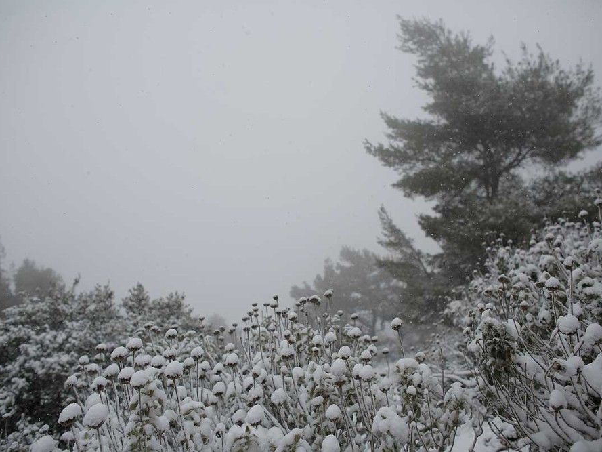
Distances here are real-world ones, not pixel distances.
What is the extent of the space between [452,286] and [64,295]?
1159 centimetres

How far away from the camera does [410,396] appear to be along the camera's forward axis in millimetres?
1808

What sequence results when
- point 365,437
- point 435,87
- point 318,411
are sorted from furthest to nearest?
1. point 435,87
2. point 365,437
3. point 318,411

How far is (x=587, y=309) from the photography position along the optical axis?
2.33 m

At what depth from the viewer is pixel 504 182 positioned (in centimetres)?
999

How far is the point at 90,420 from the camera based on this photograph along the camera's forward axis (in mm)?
1679

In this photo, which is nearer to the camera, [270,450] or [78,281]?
[270,450]

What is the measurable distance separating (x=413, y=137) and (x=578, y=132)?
4730 mm

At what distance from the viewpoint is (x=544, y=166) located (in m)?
9.44

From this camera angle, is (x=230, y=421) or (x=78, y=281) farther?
(x=78, y=281)

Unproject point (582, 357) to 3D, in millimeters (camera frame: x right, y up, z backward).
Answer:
(1706, -796, -1788)

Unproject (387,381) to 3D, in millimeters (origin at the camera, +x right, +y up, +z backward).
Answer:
(585, -1049, -2026)

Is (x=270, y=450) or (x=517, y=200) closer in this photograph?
(x=270, y=450)

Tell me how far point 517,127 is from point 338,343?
9689 millimetres

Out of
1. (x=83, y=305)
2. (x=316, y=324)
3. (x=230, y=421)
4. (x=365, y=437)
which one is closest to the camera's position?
(x=230, y=421)

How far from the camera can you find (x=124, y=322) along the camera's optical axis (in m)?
8.87

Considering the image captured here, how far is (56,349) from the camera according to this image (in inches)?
278

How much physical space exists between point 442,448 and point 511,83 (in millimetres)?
10953

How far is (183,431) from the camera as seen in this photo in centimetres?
203

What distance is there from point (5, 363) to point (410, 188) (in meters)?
11.7

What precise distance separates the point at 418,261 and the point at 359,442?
8.78 metres

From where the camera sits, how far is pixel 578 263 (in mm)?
3368

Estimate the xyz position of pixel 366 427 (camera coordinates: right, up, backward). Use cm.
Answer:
(44, -136, -204)
